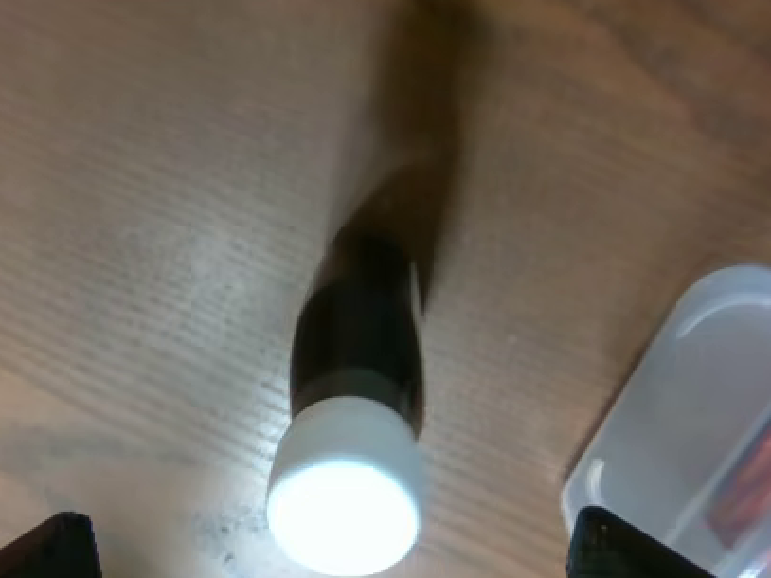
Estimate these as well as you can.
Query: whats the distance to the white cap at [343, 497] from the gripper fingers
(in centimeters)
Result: 1.6
